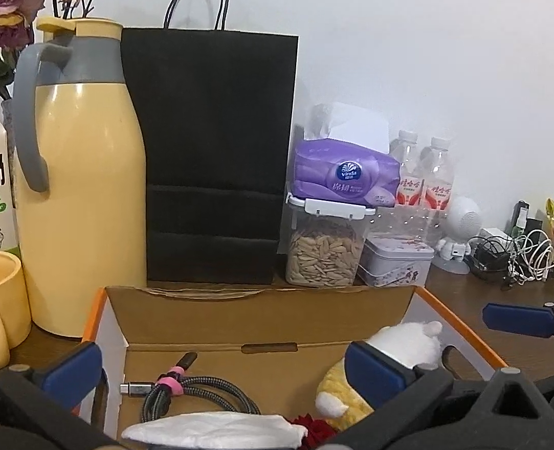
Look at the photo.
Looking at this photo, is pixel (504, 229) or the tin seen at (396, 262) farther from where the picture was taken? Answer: Pixel (504, 229) is further.
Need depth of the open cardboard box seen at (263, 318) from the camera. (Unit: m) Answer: About 0.36 m.
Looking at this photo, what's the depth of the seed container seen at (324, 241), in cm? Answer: The depth is 50 cm.
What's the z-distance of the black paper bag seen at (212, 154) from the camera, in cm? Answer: 46 cm.
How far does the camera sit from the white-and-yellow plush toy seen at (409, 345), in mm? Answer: It's about 268 mm away.
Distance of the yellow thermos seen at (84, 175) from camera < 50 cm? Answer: yes
